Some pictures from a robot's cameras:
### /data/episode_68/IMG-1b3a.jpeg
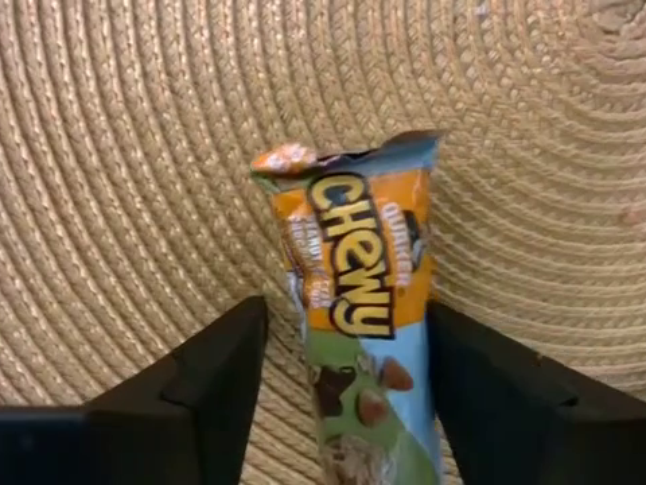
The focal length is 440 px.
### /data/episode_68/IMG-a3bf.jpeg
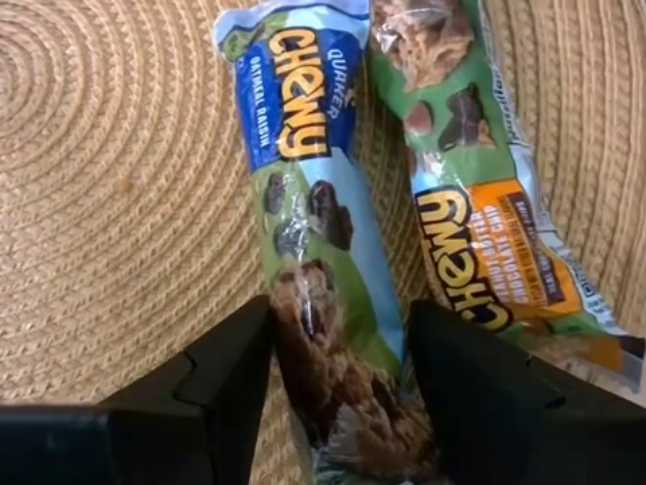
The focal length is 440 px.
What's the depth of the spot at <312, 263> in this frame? Estimated at 87 millimetres.
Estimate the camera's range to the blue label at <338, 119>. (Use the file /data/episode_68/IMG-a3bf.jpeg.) Roughly 93 millimetres.
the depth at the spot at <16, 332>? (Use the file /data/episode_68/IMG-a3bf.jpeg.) About 106 millimetres from the camera.
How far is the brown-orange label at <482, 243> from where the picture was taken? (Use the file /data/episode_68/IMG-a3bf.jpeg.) Approximately 93 millimetres.
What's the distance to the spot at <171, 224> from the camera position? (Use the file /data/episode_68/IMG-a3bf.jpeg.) The depth is 115 millimetres.
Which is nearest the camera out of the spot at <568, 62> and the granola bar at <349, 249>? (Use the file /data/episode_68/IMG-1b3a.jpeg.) That would be the granola bar at <349, 249>.
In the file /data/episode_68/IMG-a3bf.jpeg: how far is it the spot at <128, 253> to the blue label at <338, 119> It comes to 65 millimetres.
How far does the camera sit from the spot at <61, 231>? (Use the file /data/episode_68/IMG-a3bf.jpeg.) Around 113 millimetres.
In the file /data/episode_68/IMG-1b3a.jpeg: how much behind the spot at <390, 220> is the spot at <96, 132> About 20 millimetres.
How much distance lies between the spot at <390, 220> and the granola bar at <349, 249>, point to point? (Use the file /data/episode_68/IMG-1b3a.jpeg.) Straight line: 9 millimetres.
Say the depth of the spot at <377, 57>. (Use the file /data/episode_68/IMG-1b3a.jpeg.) It's 104 millimetres away.
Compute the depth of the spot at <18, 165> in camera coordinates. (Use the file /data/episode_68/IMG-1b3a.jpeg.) It's about 101 millimetres away.
